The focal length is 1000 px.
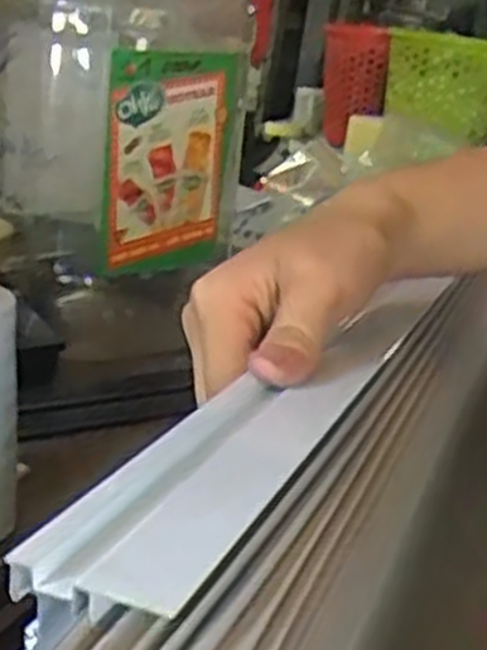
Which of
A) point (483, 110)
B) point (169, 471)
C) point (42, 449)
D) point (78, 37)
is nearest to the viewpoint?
point (169, 471)

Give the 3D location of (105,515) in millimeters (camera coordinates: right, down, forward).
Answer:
(-33, 46, 237)

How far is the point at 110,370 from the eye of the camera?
66.2 centimetres

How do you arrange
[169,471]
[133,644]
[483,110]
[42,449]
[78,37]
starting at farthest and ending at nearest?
[483,110] → [78,37] → [42,449] → [169,471] → [133,644]

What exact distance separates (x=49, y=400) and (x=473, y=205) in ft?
0.87

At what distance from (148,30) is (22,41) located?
12.1 centimetres

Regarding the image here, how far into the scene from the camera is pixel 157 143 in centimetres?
64.5

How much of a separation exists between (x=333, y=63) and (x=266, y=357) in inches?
85.10

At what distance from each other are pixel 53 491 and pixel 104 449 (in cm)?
7.8

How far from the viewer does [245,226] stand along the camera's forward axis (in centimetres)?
95.6

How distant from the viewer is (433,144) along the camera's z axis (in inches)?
61.78

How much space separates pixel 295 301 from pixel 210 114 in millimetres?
323

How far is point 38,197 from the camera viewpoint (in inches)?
28.45

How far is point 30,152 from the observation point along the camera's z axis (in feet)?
2.15

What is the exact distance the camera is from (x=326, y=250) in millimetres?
380

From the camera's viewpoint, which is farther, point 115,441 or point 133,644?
point 115,441

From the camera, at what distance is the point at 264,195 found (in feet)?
3.15

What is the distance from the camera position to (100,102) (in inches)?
27.49

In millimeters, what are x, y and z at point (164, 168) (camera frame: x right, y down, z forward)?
(-52, -102, 651)

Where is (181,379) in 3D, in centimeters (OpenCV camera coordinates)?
(-4.1, 3.5, 64.0)

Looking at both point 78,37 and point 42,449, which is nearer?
point 42,449

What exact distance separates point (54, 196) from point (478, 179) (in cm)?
37.8
